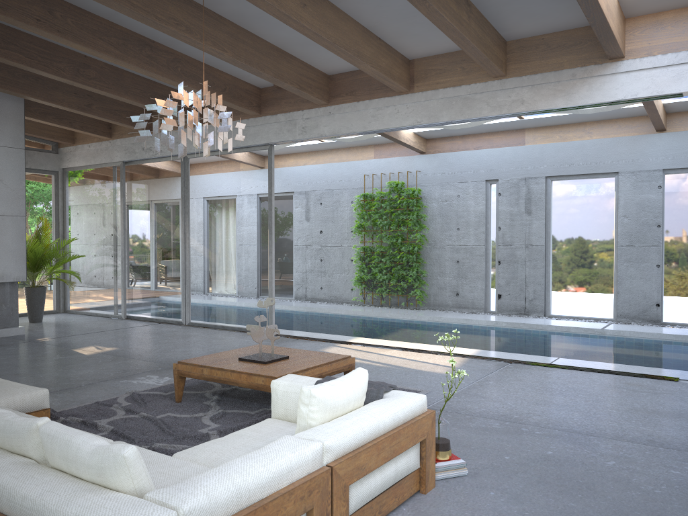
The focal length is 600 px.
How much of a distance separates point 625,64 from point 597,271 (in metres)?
5.00

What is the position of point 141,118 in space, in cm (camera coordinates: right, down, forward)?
(-146, -101, 431)

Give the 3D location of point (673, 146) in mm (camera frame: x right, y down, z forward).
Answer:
(5179, -1758, 9364)

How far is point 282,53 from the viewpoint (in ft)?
22.9

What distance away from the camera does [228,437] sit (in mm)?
3118

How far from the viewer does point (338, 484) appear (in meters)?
2.44

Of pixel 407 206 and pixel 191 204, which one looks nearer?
pixel 191 204

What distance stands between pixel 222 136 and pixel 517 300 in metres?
7.81

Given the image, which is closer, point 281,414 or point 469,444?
point 281,414

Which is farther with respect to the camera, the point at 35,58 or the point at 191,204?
the point at 191,204

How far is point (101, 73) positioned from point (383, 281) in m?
6.59

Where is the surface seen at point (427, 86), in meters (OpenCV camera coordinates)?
(0.98, -2.02, 7.00)

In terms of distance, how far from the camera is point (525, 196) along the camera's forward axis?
10664 millimetres

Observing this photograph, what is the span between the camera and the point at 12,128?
27.8 ft

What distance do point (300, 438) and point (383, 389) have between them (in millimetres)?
766

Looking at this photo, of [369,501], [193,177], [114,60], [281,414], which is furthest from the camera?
[193,177]

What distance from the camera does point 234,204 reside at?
8977 mm

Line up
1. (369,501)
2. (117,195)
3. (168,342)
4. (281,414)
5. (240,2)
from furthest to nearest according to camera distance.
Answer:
(117,195) → (168,342) → (240,2) → (281,414) → (369,501)

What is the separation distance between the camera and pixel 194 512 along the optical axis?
1841 millimetres

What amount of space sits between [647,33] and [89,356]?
270 inches

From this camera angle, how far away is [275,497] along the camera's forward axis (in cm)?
212

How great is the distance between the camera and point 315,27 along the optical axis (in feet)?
18.2

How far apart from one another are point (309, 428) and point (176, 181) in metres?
7.70
